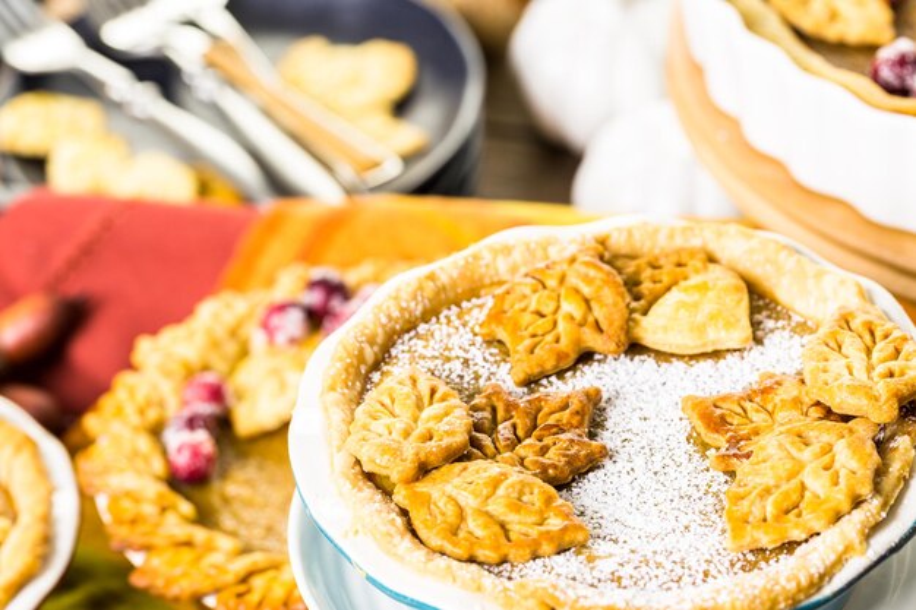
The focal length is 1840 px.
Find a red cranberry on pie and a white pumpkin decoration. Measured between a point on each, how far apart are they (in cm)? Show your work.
Red cranberry on pie: at (192, 457), depth ≈ 56.2 cm
White pumpkin decoration: at (647, 170), depth ≈ 73.1 cm
Gap in the image plane ≈ 18.6 cm
Depth gap = 73.1 − 56.2 = 16.9 cm
Total distance = √(gap in the image plane² + depth gap²) = √(18.6² + 16.9²) = 25.1 cm
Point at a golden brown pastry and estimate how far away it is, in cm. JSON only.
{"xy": [489, 514], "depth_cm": 44.9}
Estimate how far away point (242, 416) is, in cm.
58.0
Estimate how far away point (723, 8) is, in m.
0.580
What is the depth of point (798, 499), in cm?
45.0
